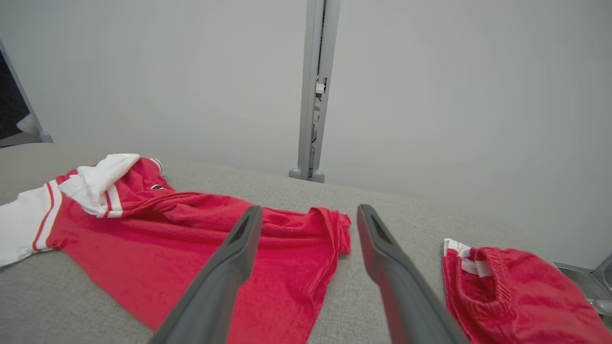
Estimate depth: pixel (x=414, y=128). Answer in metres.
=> ~0.607 metres.
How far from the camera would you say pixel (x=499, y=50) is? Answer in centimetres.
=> ~48.9 centimetres.
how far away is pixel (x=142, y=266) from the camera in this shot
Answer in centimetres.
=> ~22.2 centimetres.
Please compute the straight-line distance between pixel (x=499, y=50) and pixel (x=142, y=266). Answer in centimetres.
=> ~71.6 centimetres.
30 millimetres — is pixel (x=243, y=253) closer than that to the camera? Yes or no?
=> No.
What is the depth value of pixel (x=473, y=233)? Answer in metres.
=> ~0.335 metres.
